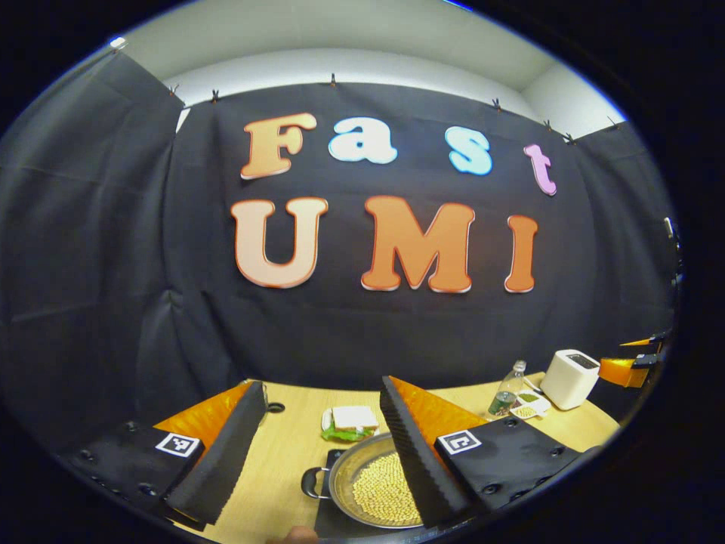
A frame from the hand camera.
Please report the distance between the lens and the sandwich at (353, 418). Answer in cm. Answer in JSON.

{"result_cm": 46.8}

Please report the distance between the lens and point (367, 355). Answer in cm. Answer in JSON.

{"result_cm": 71.4}

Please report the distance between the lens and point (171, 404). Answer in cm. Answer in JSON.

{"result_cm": 46.7}

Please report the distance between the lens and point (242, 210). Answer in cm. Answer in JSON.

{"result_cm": 70.2}

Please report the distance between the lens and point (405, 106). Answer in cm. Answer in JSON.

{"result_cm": 74.0}

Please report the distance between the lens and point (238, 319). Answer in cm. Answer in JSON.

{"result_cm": 70.6}

